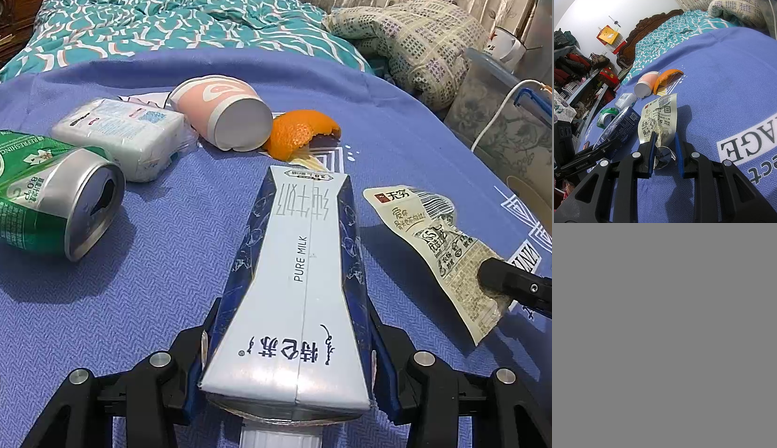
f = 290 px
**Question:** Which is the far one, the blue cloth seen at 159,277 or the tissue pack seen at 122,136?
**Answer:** the tissue pack

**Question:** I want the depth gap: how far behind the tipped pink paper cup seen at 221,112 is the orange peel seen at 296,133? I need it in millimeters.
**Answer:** 45 mm

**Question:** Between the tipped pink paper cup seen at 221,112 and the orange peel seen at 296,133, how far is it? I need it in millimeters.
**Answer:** 75 mm

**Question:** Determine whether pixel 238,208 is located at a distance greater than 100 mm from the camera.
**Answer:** yes

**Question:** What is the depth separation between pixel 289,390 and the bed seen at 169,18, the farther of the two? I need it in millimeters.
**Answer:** 631 mm

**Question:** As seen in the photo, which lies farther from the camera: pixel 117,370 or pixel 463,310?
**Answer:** pixel 463,310

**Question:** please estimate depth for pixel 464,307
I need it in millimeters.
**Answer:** 146 mm

